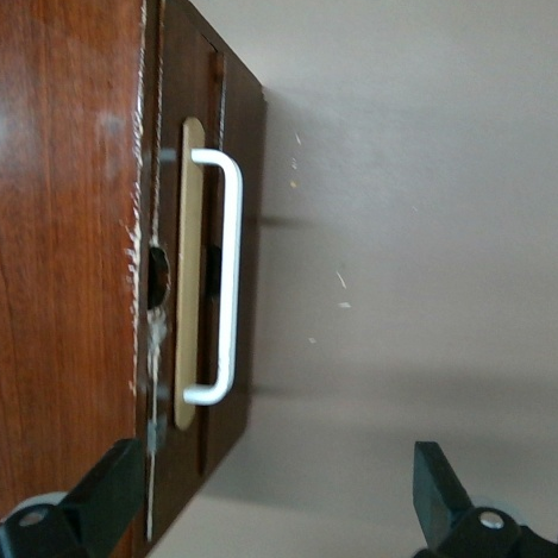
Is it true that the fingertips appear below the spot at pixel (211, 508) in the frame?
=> no
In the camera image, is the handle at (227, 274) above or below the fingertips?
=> above
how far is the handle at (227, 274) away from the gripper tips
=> approx. 149 millimetres
